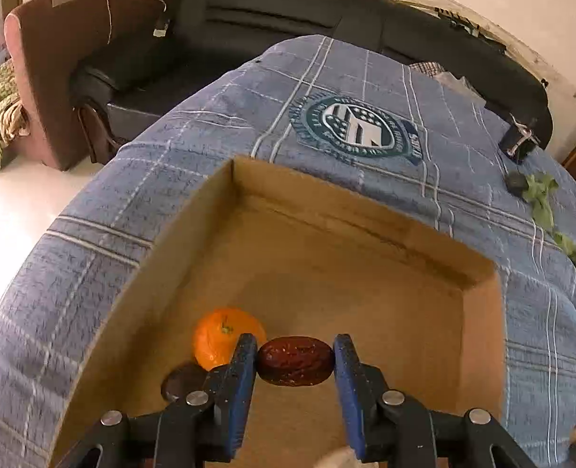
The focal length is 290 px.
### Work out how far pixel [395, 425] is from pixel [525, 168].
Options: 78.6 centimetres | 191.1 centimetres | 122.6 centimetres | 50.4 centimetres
50.4 centimetres

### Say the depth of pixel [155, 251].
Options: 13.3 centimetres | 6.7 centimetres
13.3 centimetres

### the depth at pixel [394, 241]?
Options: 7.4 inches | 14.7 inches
7.4 inches

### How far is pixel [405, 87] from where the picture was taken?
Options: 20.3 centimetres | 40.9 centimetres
40.9 centimetres

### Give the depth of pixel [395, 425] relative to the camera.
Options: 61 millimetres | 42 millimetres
61 millimetres

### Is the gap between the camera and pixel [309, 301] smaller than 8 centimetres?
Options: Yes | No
No

